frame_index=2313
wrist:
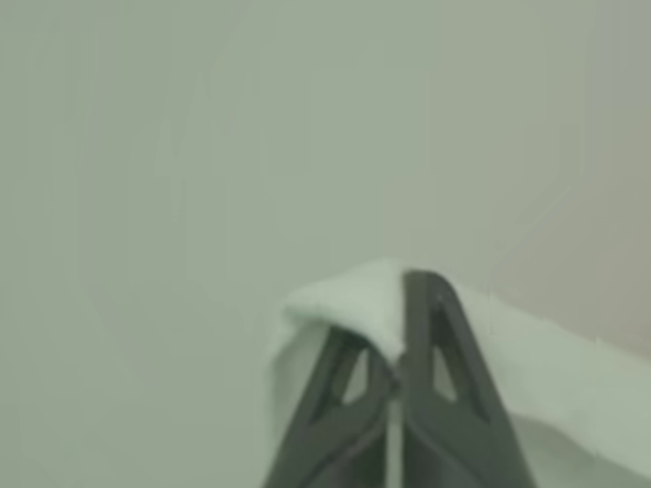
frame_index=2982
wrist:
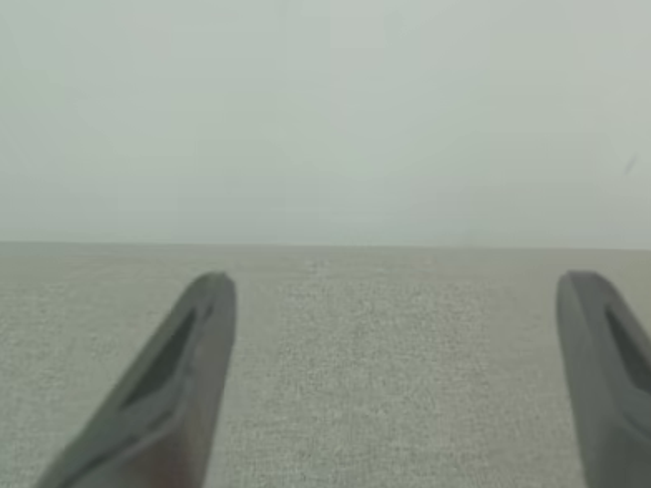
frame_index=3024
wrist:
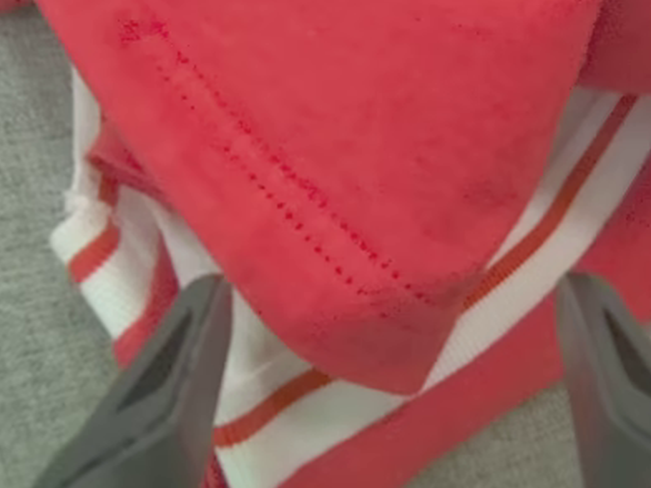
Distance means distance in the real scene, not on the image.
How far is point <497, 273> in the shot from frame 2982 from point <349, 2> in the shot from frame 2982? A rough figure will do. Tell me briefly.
Just about 25 cm.
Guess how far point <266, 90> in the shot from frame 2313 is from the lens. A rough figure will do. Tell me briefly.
Roughly 27 cm from the viewpoint.
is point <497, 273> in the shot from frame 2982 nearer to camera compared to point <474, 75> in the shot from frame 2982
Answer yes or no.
yes
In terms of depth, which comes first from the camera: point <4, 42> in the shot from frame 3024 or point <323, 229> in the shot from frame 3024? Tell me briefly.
Going with point <323, 229> in the shot from frame 3024.
